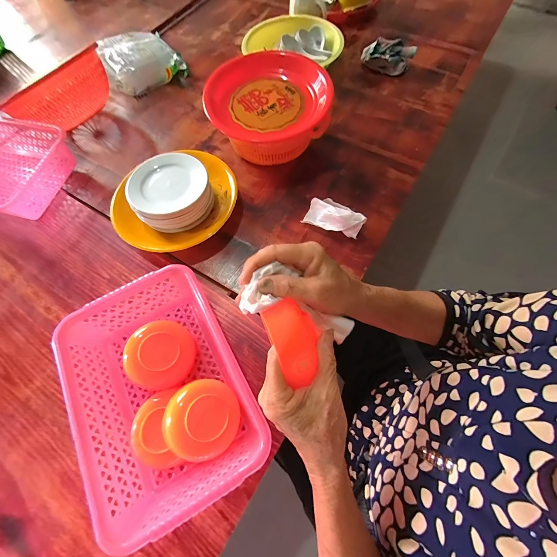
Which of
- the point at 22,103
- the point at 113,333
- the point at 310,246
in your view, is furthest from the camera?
the point at 22,103

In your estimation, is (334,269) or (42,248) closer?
(334,269)

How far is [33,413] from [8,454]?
0.06m

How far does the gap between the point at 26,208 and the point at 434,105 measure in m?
0.93

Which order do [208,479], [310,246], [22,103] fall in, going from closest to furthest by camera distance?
[310,246]
[208,479]
[22,103]

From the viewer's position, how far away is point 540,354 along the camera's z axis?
0.22 meters

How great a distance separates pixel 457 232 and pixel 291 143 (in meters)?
1.44

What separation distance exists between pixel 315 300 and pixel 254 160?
454 mm

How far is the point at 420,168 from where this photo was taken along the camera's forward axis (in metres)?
0.56

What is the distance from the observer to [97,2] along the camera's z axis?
91.0 centimetres

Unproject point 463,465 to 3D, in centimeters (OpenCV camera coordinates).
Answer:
(14.7, 14.8, 20.8)

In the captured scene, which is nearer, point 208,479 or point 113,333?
point 208,479

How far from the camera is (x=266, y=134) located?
0.51 metres

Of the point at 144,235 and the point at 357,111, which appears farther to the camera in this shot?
the point at 357,111

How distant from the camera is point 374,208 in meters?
0.53

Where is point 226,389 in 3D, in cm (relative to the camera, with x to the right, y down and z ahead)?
(-7.6, 16.2, 38.0)

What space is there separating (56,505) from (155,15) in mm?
1260

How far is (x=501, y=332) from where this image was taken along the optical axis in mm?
271

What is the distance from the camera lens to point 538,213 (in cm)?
136.1

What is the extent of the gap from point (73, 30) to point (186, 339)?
1188 millimetres

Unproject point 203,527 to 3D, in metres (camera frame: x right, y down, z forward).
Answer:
(-0.100, 0.332, 0.349)

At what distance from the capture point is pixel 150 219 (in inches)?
18.61

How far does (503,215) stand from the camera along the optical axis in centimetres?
143.0
